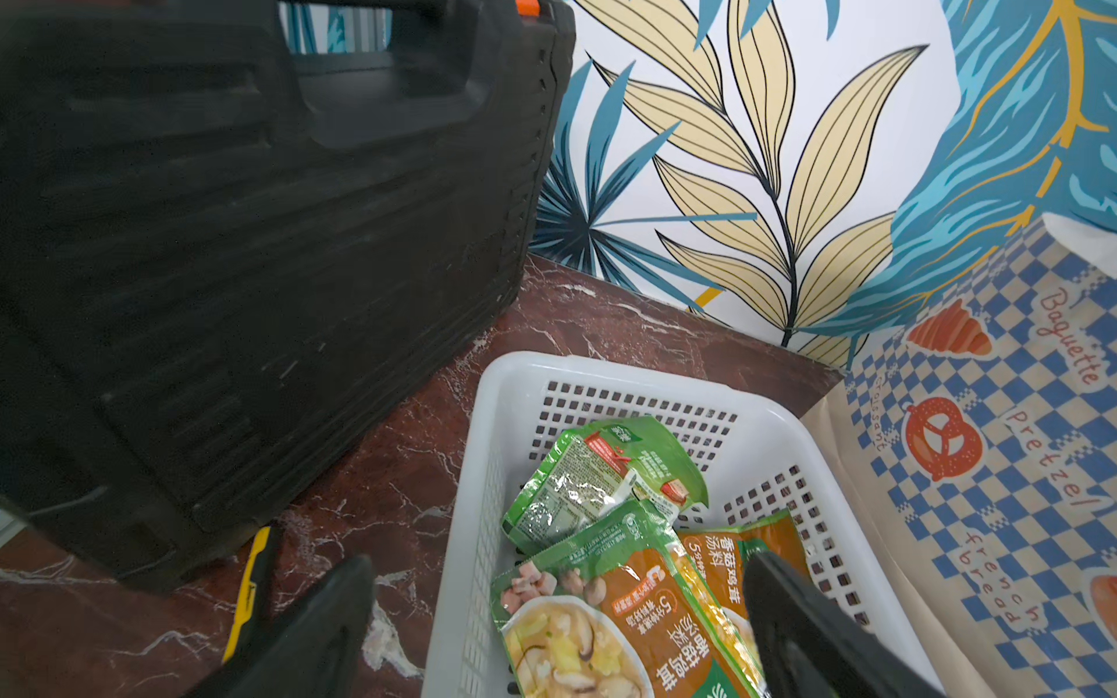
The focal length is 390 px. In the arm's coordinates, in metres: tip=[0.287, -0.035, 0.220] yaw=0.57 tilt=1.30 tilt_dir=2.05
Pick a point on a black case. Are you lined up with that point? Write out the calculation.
Black case: at (269, 216)
Where the gripper would land if lowered vertically: (473, 670)
Gap right in the picture ≈ -0.120 m
Gap up in the picture ≈ 0.115 m
Picture right, in the arm's axes = (cos(yaw), sin(yaw)) = (cos(0.57), sin(0.57)) = (0.842, 0.540)
Picture up, in the arm's axes = (-sin(yaw), cos(yaw)) = (-0.540, 0.842)
Move = gap right × picture right + gap up × picture up = -0.120 × (0.842, 0.540) + 0.115 × (-0.540, 0.842) = (-0.163, 0.032) m
Goal = tip + move = (0.287, -0.035) + (-0.163, 0.032) = (0.124, -0.003) m
Distance to move = √((-0.163)² + 0.032²) = 0.166 m
Lined up (within 0.02 m)? 0.166 ≥ 0.02, so no
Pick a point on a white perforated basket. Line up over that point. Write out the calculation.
White perforated basket: at (754, 452)
Where the gripper would land if lowered vertically: (473, 670)
Gap right in the picture ≈ 0.215 m
Gap up in the picture ≈ 0.148 m
Picture right, in the arm's axes = (cos(yaw), sin(yaw)) = (cos(0.57), sin(0.57)) = (0.842, 0.540)
Picture up, in the arm's axes = (-sin(yaw), cos(yaw)) = (-0.540, 0.842)
Move = gap right × picture right + gap up × picture up = 0.215 × (0.842, 0.540) + 0.148 × (-0.540, 0.842) = (0.101, 0.241) m
Goal = tip + move = (0.287, -0.035) + (0.101, 0.241) = (0.388, 0.206) m
Distance to move = √(0.101² + 0.241²) = 0.261 m
Already lined up (within 0.02 m)? 0.261 ≥ 0.02, so no
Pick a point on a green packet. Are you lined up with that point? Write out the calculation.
Green packet: at (611, 461)
Where the gripper would land if lowered vertically: (473, 670)
Gap right in the picture ≈ 0.100 m
Gap up in the picture ≈ 0.141 m
Picture right, in the arm's axes = (cos(yaw), sin(yaw)) = (cos(0.57), sin(0.57)) = (0.842, 0.540)
Picture up, in the arm's axes = (-sin(yaw), cos(yaw)) = (-0.540, 0.842)
Move = gap right × picture right + gap up × picture up = 0.100 × (0.842, 0.540) + 0.141 × (-0.540, 0.842) = (0.008, 0.173) m
Goal = tip + move = (0.287, -0.035) + (0.008, 0.173) = (0.295, 0.138) m
Distance to move = √(0.008² + 0.173²) = 0.173 m
Lined up (within 0.02 m)? 0.173 ≥ 0.02, so no
